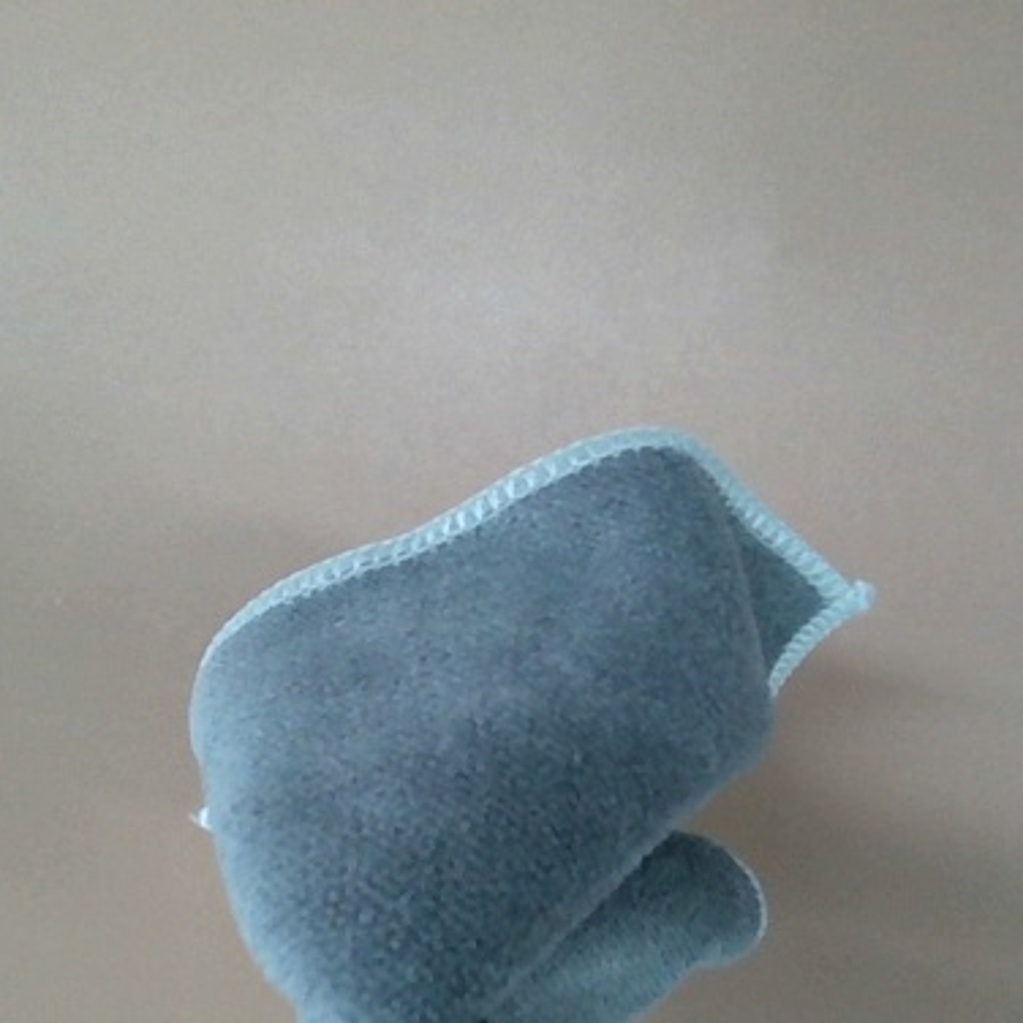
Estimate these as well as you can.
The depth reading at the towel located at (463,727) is 14 centimeters.
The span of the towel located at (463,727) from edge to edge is 9 centimeters.
